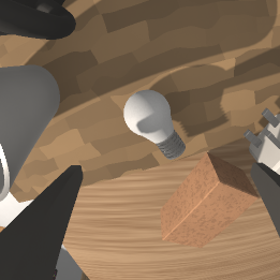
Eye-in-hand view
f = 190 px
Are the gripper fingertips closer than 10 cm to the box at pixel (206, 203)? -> Yes
